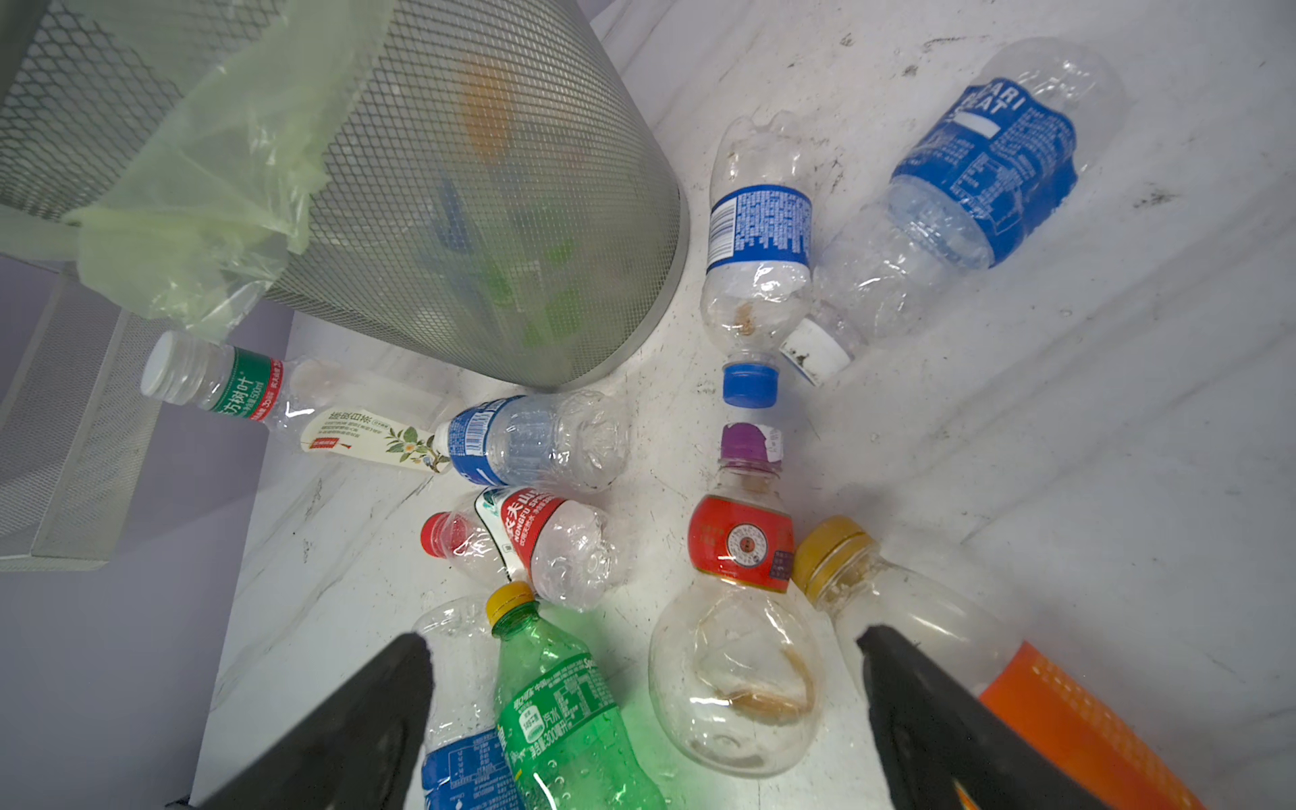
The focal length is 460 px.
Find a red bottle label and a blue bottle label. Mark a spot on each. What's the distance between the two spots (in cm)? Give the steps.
Red bottle label: pixel (740, 535), depth: about 20.8 cm
Blue bottle label: pixel (996, 150), depth: about 18.9 cm
Gap in the image plane: about 18.6 cm
Depth gap = 20.8 - 18.9 = 1.9 cm
Total distance = sqrt(gap in the image plane^2 + depth gap^2) = sqrt(18.6^2 + 1.9^2) = 18.7 cm
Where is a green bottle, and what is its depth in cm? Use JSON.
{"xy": [564, 738], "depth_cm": 22.8}
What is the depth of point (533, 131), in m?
0.209
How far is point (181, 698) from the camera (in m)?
0.558
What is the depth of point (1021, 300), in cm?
22.0
